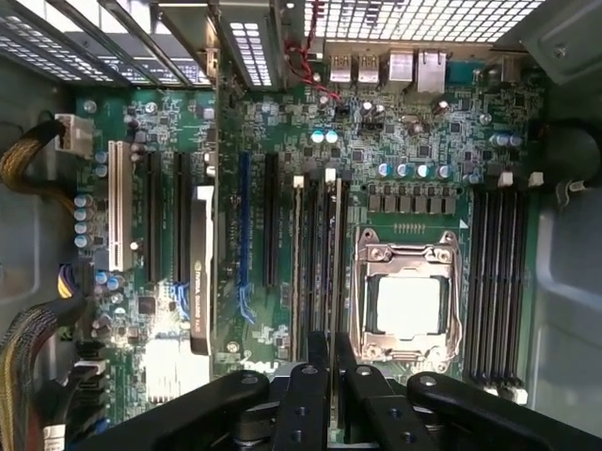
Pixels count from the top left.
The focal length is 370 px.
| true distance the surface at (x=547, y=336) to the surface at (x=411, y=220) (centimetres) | 12.1 |
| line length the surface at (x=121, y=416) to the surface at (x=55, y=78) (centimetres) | 23.5 |
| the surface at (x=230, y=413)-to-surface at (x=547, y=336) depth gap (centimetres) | 15.8 |
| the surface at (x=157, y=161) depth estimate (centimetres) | 24.9 |
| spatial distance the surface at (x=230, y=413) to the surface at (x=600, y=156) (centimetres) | 23.3 |
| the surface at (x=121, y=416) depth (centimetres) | 26.5 |
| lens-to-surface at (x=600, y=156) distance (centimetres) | 20.4 |
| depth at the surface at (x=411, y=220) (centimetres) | 25.7 |
